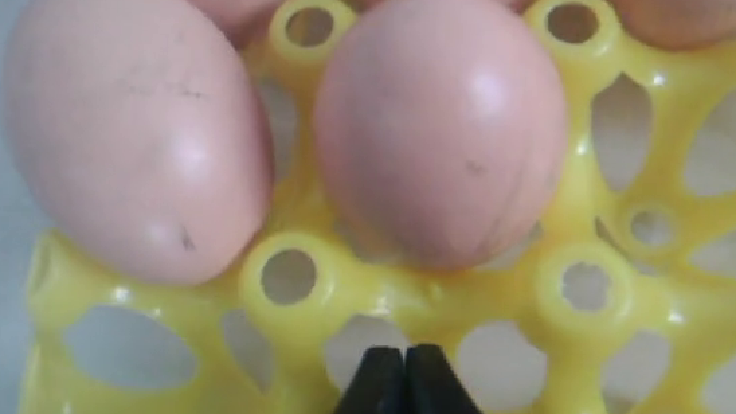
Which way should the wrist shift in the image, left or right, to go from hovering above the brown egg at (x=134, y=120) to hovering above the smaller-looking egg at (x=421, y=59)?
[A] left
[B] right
B
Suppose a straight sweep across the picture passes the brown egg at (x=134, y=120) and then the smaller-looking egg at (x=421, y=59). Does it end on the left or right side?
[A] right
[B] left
A
